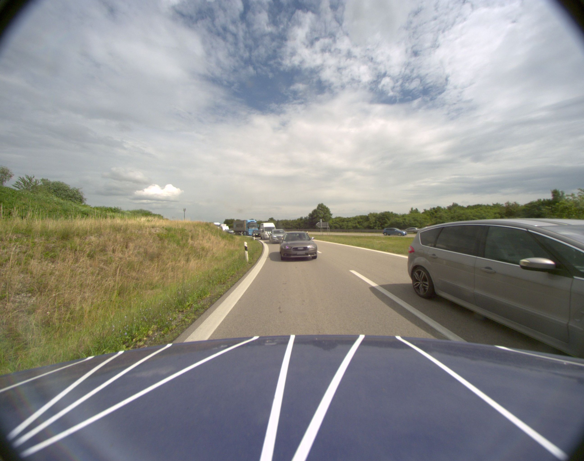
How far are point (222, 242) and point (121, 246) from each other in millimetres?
13368

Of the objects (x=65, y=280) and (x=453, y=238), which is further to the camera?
(x=65, y=280)

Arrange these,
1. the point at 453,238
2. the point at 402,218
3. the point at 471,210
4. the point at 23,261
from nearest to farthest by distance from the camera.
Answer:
1. the point at 453,238
2. the point at 23,261
3. the point at 471,210
4. the point at 402,218

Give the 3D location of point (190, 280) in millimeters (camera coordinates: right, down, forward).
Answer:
(-4075, 1912, 8160)

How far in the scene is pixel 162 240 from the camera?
1168cm

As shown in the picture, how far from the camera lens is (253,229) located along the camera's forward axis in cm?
4985

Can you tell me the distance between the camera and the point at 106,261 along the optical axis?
7301 mm

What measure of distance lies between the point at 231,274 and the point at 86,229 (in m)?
7.22

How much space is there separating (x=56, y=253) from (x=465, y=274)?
10.4 meters

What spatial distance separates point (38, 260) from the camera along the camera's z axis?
574 cm

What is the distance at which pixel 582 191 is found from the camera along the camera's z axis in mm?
10837

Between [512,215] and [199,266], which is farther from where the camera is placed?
[512,215]

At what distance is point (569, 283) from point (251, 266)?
30.0 feet

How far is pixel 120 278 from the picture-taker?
696cm

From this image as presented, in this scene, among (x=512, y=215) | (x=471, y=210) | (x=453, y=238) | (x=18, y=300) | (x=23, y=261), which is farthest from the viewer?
(x=471, y=210)

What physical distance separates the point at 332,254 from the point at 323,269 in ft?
15.8

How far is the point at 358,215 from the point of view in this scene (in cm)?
7780

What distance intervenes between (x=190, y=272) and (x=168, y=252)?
7.23 feet

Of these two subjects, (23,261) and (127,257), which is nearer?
(23,261)

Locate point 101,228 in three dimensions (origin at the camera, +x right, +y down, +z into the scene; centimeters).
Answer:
(-876, -20, 936)

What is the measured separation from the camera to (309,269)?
854 cm

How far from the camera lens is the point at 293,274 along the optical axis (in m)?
7.58

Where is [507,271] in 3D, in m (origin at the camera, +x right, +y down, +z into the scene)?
(2.85, 0.51, 2.73)
